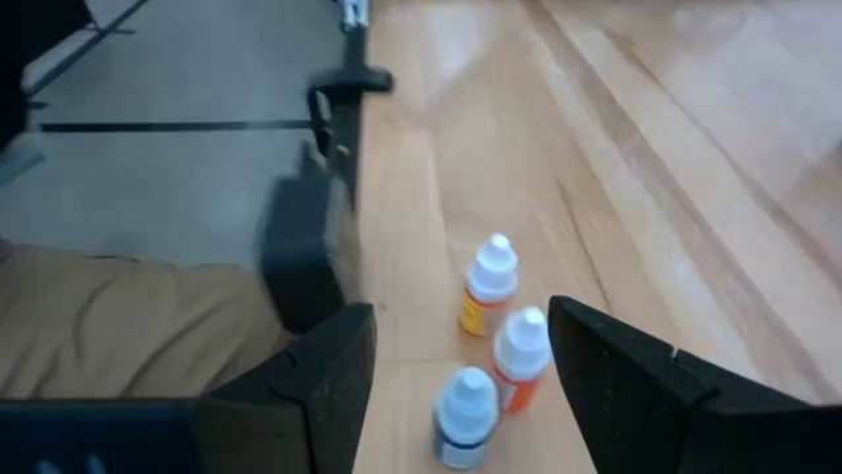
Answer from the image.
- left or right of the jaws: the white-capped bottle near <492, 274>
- Right
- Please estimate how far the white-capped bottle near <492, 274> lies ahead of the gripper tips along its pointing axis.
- 3.9 centimeters
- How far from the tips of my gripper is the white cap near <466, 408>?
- 2.7 centimeters
